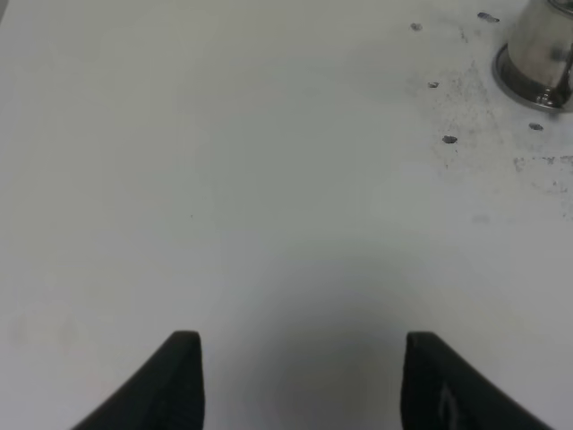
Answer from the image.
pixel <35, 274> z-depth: 38.5 cm
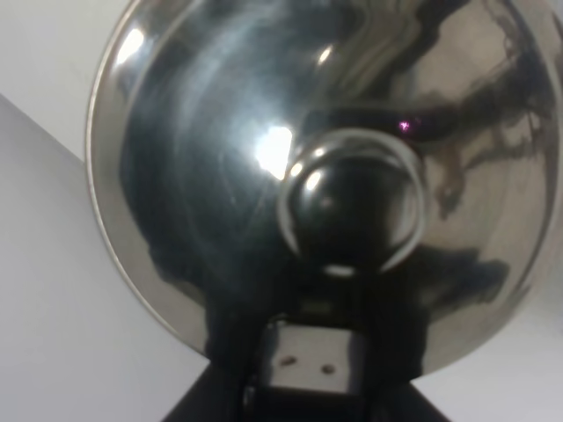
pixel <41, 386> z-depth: 35.5 cm
